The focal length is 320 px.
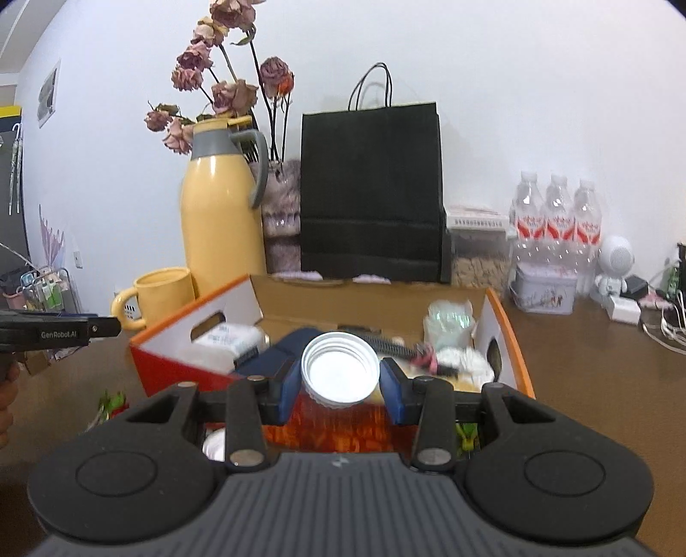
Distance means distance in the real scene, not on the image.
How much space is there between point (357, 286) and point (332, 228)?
0.199m

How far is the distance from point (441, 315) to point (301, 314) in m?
0.196

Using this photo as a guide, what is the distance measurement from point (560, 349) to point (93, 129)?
1.602 metres

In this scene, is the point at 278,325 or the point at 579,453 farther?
the point at 278,325

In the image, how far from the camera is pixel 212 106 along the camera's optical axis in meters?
0.469

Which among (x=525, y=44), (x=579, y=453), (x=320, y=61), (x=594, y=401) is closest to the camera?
(x=579, y=453)

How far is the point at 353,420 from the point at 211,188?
0.403 metres

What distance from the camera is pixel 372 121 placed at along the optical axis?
48.7 cm

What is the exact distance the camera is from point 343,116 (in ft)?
1.657

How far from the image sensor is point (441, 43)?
1.561ft

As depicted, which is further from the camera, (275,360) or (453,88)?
(453,88)

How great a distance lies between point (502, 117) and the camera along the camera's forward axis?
49.0 centimetres

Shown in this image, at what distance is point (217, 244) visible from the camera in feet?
1.530

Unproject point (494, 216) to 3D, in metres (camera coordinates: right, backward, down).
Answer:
(0.226, -0.431, -0.105)

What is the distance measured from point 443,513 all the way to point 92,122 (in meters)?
1.540

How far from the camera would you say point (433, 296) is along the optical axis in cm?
37.8

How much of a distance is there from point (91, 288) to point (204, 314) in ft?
4.425

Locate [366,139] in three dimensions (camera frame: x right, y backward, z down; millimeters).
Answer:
(41, -499, -248)

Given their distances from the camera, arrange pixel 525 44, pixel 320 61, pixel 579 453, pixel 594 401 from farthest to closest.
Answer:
pixel 320 61 → pixel 525 44 → pixel 594 401 → pixel 579 453

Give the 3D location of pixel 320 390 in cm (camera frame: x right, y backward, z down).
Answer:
(-0.9, -12.8, 4.3)

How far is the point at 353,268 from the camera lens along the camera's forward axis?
22.49 inches

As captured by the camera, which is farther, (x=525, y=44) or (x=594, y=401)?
(x=525, y=44)

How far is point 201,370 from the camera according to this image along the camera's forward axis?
0.701 feet
